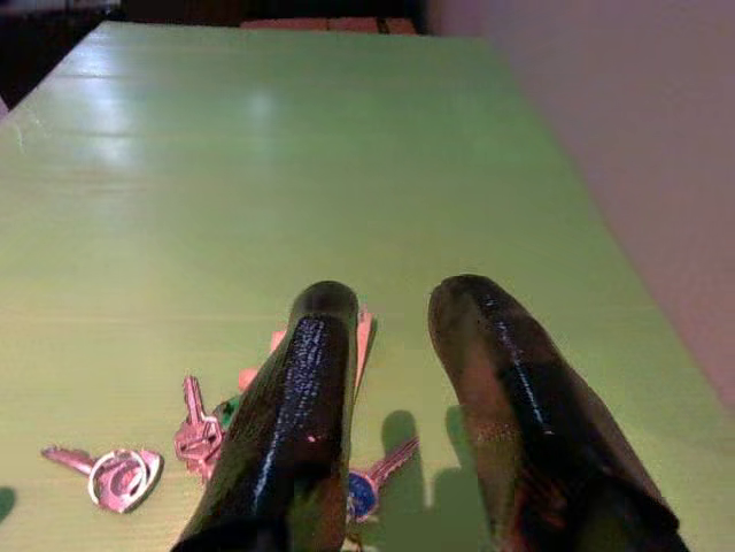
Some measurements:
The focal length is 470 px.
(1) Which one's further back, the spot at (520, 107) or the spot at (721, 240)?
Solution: The spot at (520, 107)
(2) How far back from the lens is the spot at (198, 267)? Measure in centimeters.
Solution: Approx. 27.4 cm
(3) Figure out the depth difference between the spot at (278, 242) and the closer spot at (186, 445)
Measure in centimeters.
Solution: Approx. 9.3 cm
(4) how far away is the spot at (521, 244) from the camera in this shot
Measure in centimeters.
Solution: Approx. 30.3 cm
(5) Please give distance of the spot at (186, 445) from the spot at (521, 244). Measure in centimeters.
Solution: Approx. 22.8 cm
